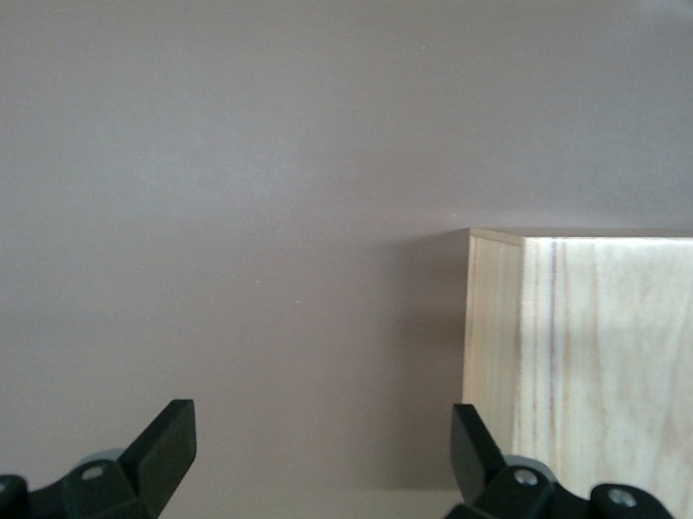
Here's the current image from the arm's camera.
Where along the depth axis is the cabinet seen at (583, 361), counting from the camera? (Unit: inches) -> Approximately 16.9 inches
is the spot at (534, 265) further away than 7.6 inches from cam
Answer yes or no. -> Yes
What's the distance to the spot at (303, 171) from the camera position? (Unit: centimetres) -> Approximately 62.4 centimetres
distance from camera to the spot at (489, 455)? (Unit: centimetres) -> Approximately 11.6 centimetres
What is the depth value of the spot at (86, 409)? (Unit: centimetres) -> Approximately 66.7 centimetres
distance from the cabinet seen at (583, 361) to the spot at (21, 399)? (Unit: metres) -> Approximately 0.781 metres
